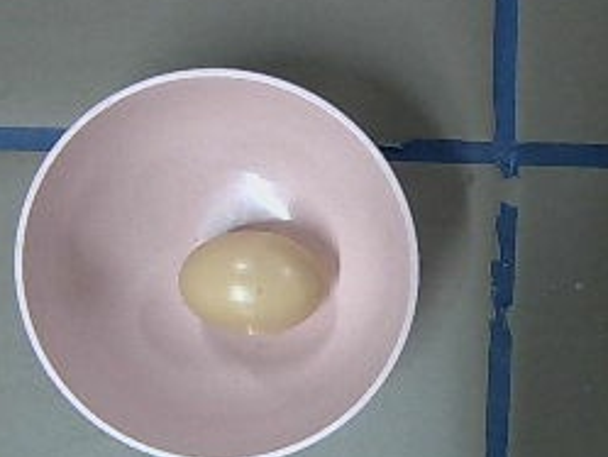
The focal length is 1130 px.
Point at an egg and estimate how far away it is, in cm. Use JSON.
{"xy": [252, 279], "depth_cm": 44.8}
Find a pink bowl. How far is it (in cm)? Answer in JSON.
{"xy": [186, 157], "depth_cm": 47.0}
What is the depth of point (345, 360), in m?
0.456
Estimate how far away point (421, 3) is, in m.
0.480
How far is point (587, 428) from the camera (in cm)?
49.9
